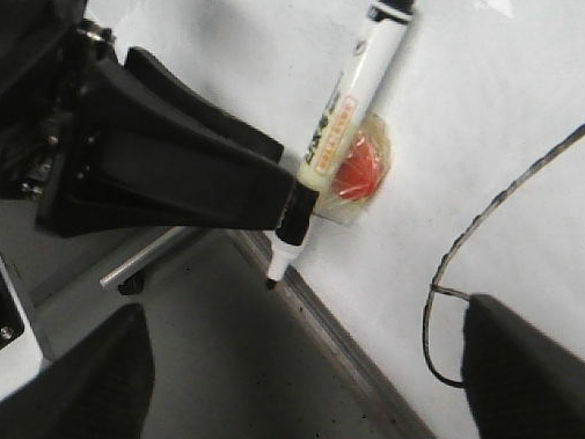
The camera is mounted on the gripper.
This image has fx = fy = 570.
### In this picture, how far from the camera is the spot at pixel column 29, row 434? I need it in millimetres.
72 mm.

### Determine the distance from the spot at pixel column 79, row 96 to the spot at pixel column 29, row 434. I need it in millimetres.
121 mm.

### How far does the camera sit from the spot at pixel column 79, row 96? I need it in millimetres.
170 mm.

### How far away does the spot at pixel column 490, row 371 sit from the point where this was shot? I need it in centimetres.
10.1 cm.

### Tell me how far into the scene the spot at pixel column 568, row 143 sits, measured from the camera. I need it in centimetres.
17.7 cm.

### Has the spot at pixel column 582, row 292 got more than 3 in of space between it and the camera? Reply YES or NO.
YES.

